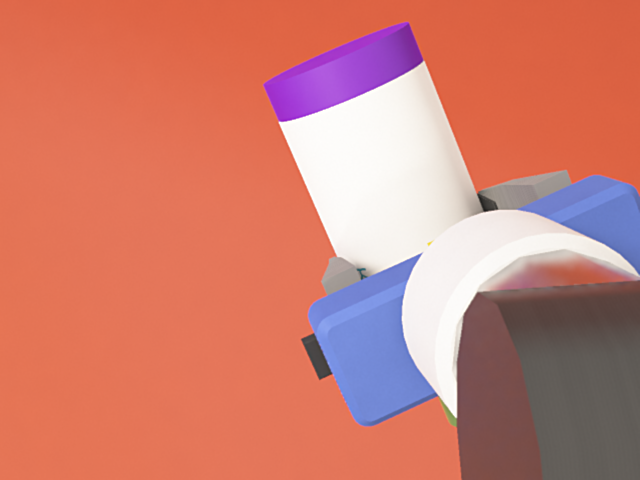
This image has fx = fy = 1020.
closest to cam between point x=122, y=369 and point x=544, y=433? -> point x=544, y=433
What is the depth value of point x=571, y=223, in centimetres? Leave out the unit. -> 29.6
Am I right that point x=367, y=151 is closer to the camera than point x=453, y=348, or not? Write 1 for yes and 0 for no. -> 0
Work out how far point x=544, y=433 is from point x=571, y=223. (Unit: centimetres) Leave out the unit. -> 15.0
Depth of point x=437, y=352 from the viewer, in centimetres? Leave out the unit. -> 25.4
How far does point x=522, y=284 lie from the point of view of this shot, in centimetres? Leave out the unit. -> 23.4
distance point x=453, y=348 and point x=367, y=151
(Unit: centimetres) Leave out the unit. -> 13.0
